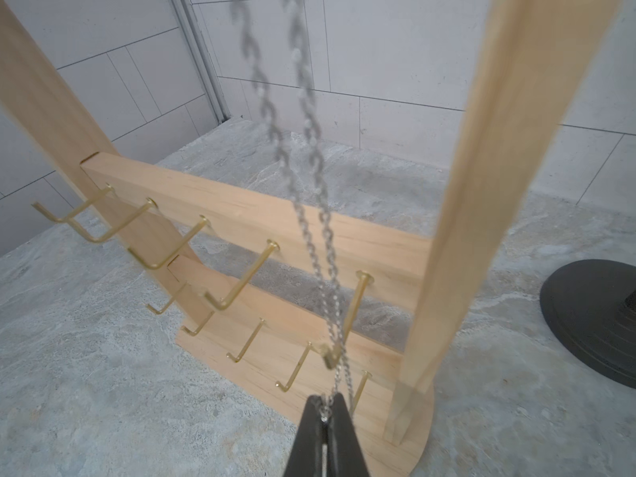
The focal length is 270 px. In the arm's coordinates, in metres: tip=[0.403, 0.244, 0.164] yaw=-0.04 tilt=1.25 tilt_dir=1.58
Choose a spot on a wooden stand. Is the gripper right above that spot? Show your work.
Wooden stand: pixel (274, 326)
Spot straight below the gripper: (349, 475)
Gap right in the image ≈ -0.043 m
Gap up in the image ≈ 0.067 m
Image right, in the arm's axes = (cos(yaw), sin(yaw)) = (cos(-0.04), sin(-0.04)) = (0.999, -0.040)
Image up, in the arm's axes = (-sin(yaw), cos(yaw)) = (0.040, 0.999)
Move = gap right × image right + gap up × image up = -0.043 × (0.999, -0.040) + 0.067 × (0.040, 0.999) = (-0.040, 0.069) m
Target = tip + move = (0.403, 0.244) + (-0.040, 0.069) = (0.363, 0.313) m
Length of the move = √((-0.040)² + 0.069²) = 0.080 m
Lined up (within 0.02 m)? 0.080 ≥ 0.02, so no
